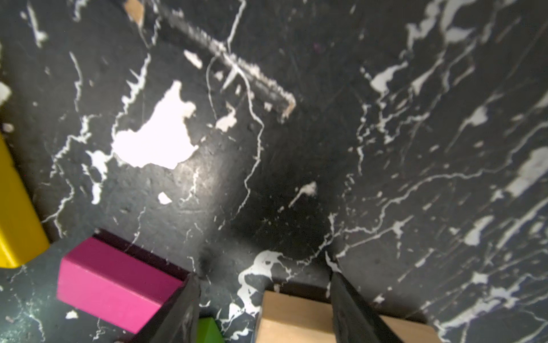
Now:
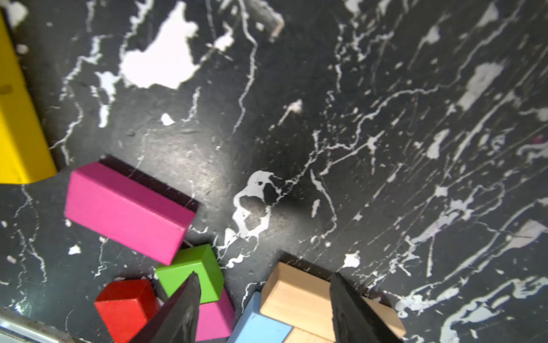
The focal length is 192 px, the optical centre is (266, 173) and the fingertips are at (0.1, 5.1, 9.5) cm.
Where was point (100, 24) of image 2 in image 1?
[89, 104]
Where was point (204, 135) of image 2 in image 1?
[205, 214]
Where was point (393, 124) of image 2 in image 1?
[424, 209]
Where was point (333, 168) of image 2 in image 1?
[351, 251]
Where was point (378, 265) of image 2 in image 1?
out of view
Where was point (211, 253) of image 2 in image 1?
[214, 326]
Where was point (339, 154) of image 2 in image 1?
[359, 237]
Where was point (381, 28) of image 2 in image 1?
[414, 108]
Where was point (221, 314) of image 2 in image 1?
out of view
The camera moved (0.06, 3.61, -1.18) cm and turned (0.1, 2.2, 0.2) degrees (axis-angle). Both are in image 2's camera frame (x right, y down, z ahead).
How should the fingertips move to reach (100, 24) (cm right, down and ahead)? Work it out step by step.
Match in image 1: (89, 104)
Lens distortion: small
Without the rotation = (89, 104) rotated by (-0.1, -2.2, -0.2) degrees = (75, 102)
Parallax in y = 102 − 24 = 78 px
Pixels from centre = 102 − 173 = -71 px
Depth = (focal length × move down − pixels from centre × move ahead) ÷ parallax = (192 × 3.61 − (-71) × (-1.18)) ÷ 78 = (693.12 − 83.78) ÷ 78 = 609.34 ÷ 78 = 7.8 cm
Right of the camera ≈ -6.7 cm
Down from the camera ≈ -5.7 cm
Offset = (right, down, depth) − fingertips = (-6.7, -5.7, 7.8) − (0.1, 5.1, 9.5) = (-6.8, -10.8, -1.7) cm
Between the fingers? no
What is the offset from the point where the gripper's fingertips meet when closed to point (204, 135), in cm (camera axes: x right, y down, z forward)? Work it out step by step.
Match in image 1: (205, 214)
Lens distortion: small
Without the rotation = (205, 214) rotated by (-0.1, -2.2, -0.2) degrees = (197, 215)
Parallax in y = 215 − 135 = 80 px
Pixels from centre = 215 − 173 = 42 px
Depth = (focal length × move down − pixels from centre × move ahead) ÷ parallax = (192 × 3.61 − 42 × (-1.18)) ÷ 80 = (693.12 − (-49.56)) ÷ 80 = 742.68 ÷ 80 = 9.3 cm
Right of the camera = (x − centre x) × depth ÷ focal length = (204 − 266) × 9.3 ÷ 192 = -3.0 cm
Down from the camera = (y − centre y) × depth ÷ focal length = (135 − 173) × 9.3 ÷ 192 = -1.8 cm
Offset = (right, down, depth) − fingertips = (-3.0, -1.8, 9.3) − (0.1, 5.1, 9.5) = (-3.1, -6.9, -0.2) cm
Between the fingers? no
